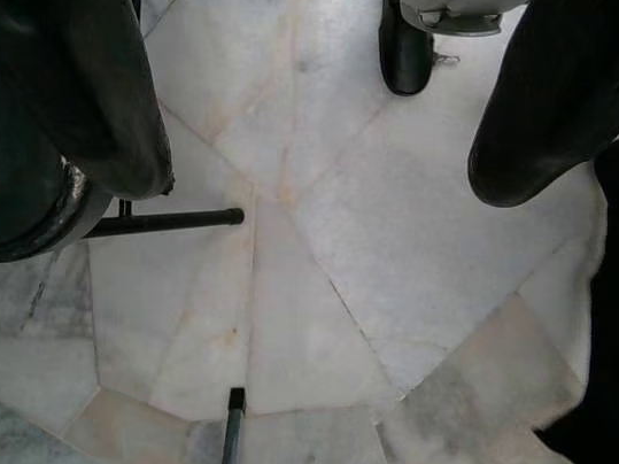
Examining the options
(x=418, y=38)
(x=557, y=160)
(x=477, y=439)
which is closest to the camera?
(x=557, y=160)

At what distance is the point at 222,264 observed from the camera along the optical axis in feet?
2.183

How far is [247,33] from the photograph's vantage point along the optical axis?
614mm

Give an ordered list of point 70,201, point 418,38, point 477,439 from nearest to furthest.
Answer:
point 70,201 → point 418,38 → point 477,439

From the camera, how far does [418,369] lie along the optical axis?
0.674 meters

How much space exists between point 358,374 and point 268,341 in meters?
0.143

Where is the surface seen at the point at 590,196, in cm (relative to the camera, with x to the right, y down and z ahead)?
(39.2, -4.9, 62.9)

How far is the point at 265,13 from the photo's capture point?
609 millimetres

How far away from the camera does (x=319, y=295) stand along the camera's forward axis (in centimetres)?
66.5

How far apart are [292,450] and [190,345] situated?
0.225 meters

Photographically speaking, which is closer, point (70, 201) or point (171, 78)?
point (70, 201)

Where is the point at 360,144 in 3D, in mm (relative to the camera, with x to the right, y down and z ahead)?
(70, -121, 632)

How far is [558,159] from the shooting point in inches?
3.32

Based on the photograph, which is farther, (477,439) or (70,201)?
(477,439)

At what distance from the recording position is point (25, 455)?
726 millimetres

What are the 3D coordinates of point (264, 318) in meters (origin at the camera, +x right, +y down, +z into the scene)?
(-0.066, 0.127, 0.674)

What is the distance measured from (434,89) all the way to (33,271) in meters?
0.638

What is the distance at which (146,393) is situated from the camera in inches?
27.61

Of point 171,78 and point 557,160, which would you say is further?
point 171,78

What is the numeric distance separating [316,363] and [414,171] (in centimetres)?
31.3

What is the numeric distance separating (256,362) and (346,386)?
5.44 inches

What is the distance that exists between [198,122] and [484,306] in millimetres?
482

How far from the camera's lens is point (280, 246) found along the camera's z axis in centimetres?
65.7
